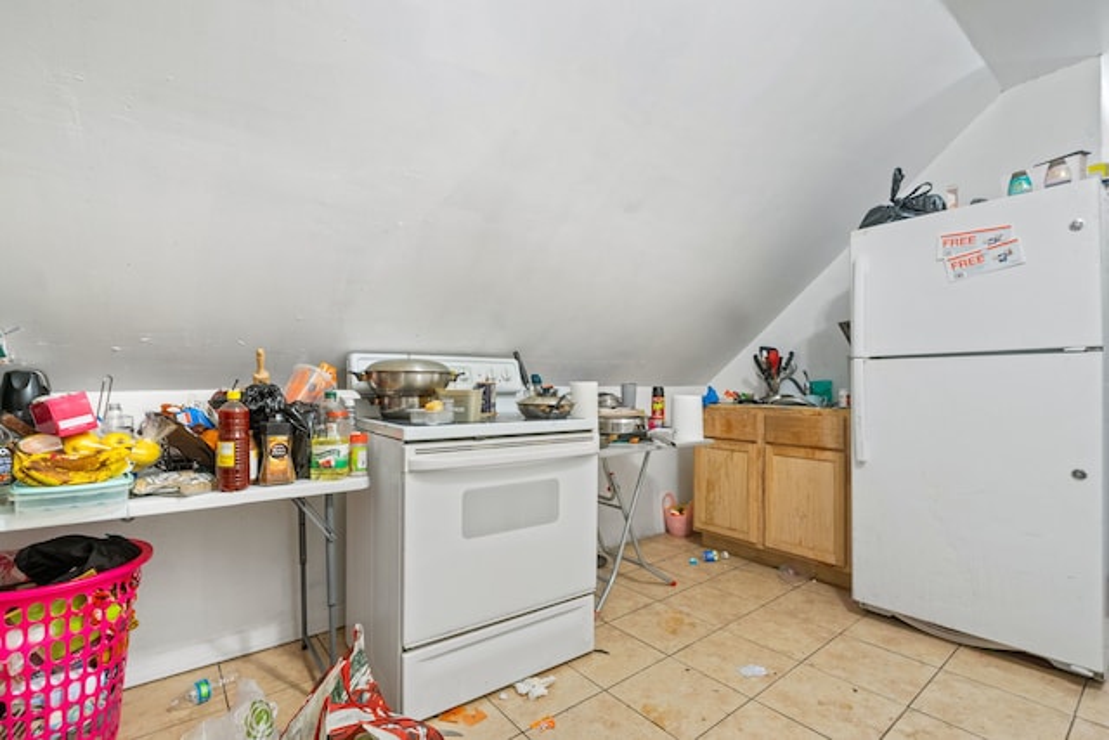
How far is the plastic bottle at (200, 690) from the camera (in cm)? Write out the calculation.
Edge pixels: (171, 701), (238, 678)
True span ≈ 21.8 cm
Apparent span = √((238 − 171)² + (701 − 678)²) = 71 px
Focal length ≈ 530 px
Depth = focal length × true span ÷ apparent span = 530 × 21.8 ÷ 71 = 162.7 cm
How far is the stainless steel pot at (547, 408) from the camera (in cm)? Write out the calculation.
Edge pixels: (518, 407), (572, 407)
True span ≈ 19.2 cm
Apparent span = 572 − 518 = 54 px
Depth = focal length × true span ÷ apparent span = 530 × 19.2 ÷ 54 = 188.4 cm
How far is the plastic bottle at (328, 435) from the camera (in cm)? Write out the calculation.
Edge pixels: (332, 390), (329, 479)
True span ≈ 26.0 cm
Apparent span = √((332 − 329)² + (479 − 390)²) = 89 px
Depth = focal length × true span ÷ apparent span = 530 × 26.0 ÷ 89 = 154.8 cm
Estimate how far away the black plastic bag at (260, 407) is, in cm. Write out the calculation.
Edge pixels: (258, 383), (258, 432)
True span ≈ 13.9 cm
Apparent span = 432 − 383 = 49 px
Depth = focal length × true span ÷ apparent span = 530 × 13.9 ÷ 49 = 150.3 cm
